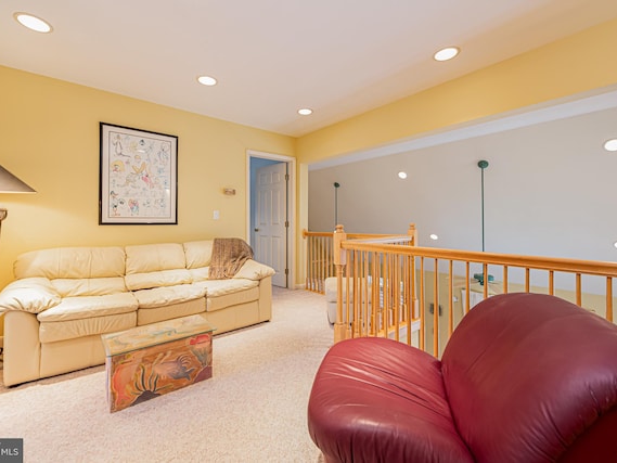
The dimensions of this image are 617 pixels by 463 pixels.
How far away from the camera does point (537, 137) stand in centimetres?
314

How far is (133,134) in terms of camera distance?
297 centimetres

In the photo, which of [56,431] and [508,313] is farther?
[56,431]

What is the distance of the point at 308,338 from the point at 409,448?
1.97 metres

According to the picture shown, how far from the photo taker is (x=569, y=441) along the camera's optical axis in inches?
26.4

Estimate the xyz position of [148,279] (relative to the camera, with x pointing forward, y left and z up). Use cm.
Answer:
(262, 158, -47)

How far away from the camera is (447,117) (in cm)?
276

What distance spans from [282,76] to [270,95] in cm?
44

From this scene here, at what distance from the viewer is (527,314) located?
104cm

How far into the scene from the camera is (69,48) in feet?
6.84

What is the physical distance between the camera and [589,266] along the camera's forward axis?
115cm

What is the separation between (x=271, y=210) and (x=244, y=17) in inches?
124

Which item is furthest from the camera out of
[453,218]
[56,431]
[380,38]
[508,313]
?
[453,218]

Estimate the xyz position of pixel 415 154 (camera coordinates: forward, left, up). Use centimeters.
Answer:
(414, -155, 113)

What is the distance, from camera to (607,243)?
3171mm

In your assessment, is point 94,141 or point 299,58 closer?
point 299,58

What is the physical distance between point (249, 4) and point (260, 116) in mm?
1932

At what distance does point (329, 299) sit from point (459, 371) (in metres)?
1.73

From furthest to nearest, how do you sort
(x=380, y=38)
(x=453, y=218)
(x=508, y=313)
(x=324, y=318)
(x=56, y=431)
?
(x=453, y=218), (x=324, y=318), (x=380, y=38), (x=56, y=431), (x=508, y=313)

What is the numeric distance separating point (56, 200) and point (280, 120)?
269 centimetres

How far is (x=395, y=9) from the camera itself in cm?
181

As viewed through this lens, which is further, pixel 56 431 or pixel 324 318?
pixel 324 318

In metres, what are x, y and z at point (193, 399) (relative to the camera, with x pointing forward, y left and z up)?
(1.75, 0.75, -1.08)
